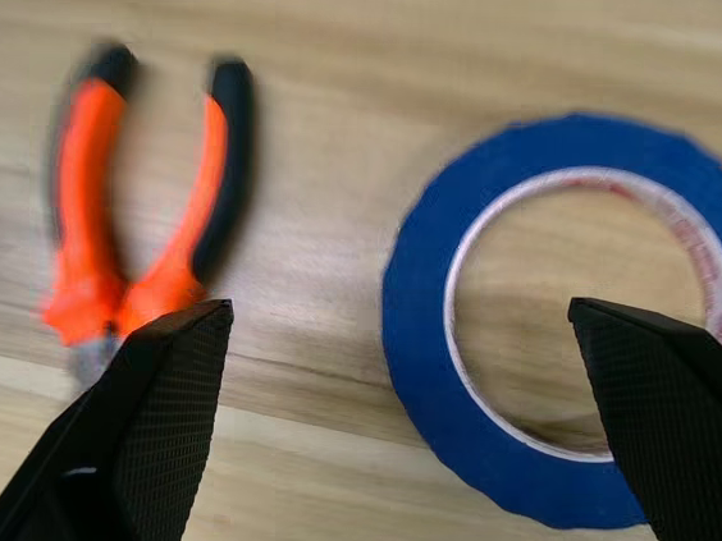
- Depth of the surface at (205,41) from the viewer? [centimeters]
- 16.1 centimeters
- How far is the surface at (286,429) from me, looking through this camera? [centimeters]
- 15.1 centimeters
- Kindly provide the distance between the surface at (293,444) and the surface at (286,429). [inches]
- 0.2 inches
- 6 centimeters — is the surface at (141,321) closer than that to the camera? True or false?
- False
